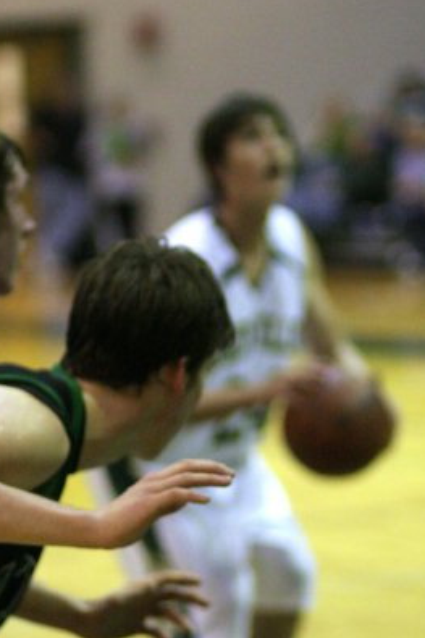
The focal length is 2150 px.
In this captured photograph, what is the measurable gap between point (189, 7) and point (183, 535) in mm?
18168

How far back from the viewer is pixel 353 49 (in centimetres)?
2371

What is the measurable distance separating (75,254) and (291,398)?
16.6 metres

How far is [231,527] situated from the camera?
202 inches

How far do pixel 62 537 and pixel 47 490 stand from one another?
0.41 metres

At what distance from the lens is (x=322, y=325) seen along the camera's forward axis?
5600mm

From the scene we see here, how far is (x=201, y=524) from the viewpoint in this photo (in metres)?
5.09

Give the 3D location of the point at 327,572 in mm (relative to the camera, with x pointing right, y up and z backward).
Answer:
(419, -927, -7826)

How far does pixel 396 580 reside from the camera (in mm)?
7625

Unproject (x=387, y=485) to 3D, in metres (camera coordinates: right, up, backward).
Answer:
(0.79, -0.75, -9.71)

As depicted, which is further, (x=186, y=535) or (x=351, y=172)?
(x=351, y=172)

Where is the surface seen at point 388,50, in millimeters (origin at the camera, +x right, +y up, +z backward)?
(1952, 2974, -23774)

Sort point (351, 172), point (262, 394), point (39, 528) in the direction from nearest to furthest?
point (39, 528)
point (262, 394)
point (351, 172)

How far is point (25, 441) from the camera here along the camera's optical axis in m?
2.96

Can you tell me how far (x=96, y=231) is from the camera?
72.9 ft

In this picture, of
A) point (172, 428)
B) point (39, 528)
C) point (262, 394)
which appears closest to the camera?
point (39, 528)

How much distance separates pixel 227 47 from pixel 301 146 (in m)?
1.33

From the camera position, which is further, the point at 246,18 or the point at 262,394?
the point at 246,18

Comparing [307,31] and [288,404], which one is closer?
[288,404]

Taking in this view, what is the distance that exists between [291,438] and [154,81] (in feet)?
57.6

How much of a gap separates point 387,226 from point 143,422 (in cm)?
1703

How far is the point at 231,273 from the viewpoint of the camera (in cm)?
531

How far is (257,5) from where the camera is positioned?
23.2 meters
